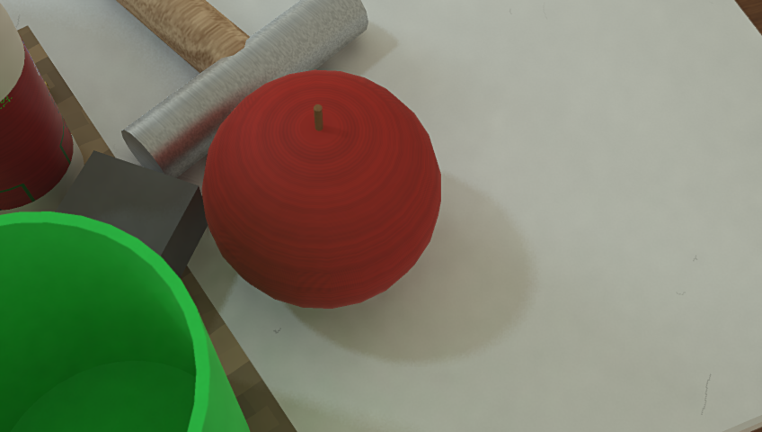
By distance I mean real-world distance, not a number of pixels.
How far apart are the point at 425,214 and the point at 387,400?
0.231ft

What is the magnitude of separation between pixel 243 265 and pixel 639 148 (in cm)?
17.7

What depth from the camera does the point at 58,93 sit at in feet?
1.147

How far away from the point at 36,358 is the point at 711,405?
0.753 ft

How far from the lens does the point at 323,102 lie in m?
0.261

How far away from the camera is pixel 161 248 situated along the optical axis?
28.7 cm

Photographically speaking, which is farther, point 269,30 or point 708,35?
point 708,35

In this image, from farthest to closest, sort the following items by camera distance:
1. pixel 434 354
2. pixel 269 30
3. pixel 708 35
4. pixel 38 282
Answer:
pixel 708 35
pixel 269 30
pixel 434 354
pixel 38 282

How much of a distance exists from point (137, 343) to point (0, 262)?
7.0 cm

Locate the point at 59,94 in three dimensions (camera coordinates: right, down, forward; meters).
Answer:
(-0.135, -0.051, 0.349)

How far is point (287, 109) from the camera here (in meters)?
0.259

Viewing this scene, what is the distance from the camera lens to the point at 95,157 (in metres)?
0.304

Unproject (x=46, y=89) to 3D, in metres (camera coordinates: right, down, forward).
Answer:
(-0.118, -0.045, 0.294)

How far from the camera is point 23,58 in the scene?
0.891ft

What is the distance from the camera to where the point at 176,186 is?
0.299 m

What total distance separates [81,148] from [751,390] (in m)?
0.272

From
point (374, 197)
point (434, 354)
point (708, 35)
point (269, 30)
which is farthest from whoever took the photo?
point (708, 35)

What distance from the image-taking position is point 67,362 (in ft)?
0.913

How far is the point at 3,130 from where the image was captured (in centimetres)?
27.2

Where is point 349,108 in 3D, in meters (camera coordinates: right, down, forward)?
(-0.010, -0.034, 0.260)

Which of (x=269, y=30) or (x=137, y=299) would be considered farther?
(x=269, y=30)

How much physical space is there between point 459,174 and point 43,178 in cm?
15.9

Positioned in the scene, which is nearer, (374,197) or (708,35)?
(374,197)
